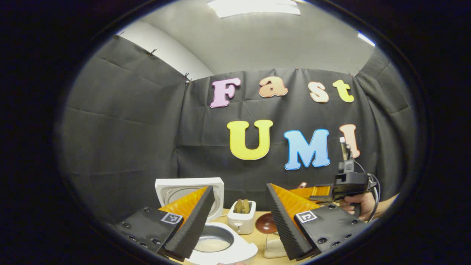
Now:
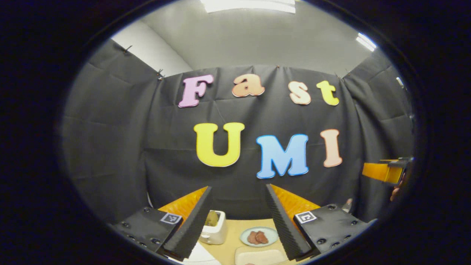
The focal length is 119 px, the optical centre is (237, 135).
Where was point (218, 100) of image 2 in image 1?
[247, 100]
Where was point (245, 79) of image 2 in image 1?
[269, 81]
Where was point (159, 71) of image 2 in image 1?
[186, 75]
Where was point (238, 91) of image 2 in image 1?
[264, 92]
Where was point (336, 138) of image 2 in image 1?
[353, 132]
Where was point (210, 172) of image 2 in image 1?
[241, 165]
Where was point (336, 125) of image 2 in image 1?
[353, 120]
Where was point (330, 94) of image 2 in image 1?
[345, 92]
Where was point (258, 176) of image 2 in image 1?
[286, 167]
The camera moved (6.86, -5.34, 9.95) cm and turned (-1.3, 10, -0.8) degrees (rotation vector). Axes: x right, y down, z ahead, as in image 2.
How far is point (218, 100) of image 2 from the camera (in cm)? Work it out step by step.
Same point in image 1: (247, 100)
Lens distortion: too large to triangulate
Depth ≈ 87.9 cm
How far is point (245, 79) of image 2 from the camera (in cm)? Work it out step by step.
Same point in image 1: (269, 81)
Lens distortion: too large to triangulate
Depth ≈ 90.1 cm
